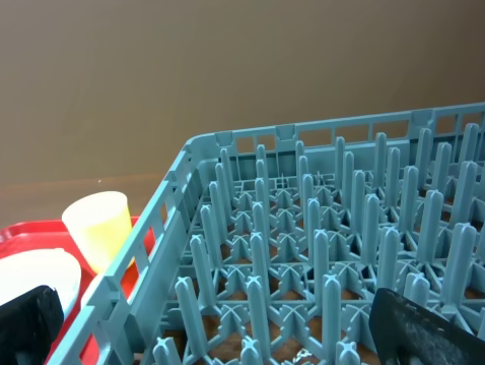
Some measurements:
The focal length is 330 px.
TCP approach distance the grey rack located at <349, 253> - 212 millimetres
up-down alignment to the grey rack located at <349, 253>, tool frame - 141 millimetres down
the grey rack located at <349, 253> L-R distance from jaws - 142 millimetres to the right
